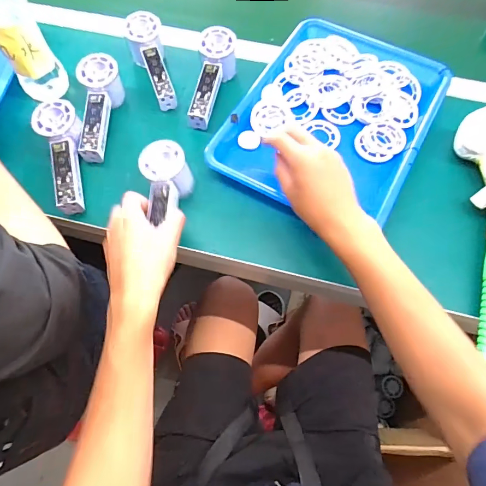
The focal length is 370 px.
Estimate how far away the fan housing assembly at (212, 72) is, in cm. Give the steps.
Edges: (222, 26), (205, 130)
Real span ≈ 15.6 cm
Span in the image = √((222 − 205)² + (130 − 26)²) = 105 px
Depth = focal length × real span / span in the image = 370 × 15.6 / 105 = 55.0 cm
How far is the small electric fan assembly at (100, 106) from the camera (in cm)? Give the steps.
Edges: (98, 53), (103, 162)
Real span ≈ 15.7 cm
Span in the image = √((103 − 98)² + (162 − 53)²) = 109 px
Depth = focal length × real span / span in the image = 370 × 15.7 / 109 = 53.3 cm
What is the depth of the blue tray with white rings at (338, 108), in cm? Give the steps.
Edges: (365, 37), (286, 206)
Real span ≈ 27.7 cm
Span in the image = √((365 − 286)² + (206 − 37)²) = 187 px
Depth = focal length × real span / span in the image = 370 × 27.7 / 187 = 54.8 cm
